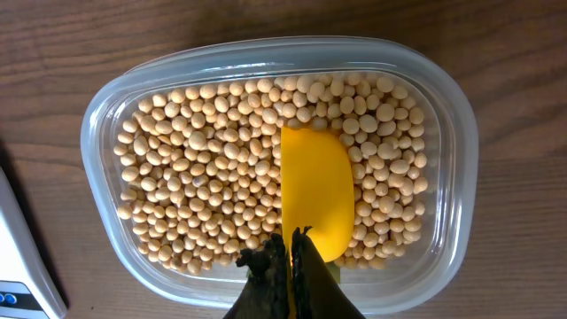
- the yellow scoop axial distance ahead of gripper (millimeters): 28
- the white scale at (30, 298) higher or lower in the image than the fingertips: lower
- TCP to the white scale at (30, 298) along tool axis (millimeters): 107
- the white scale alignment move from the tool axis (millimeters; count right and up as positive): [-225, -150]
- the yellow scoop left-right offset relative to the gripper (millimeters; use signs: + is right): +15
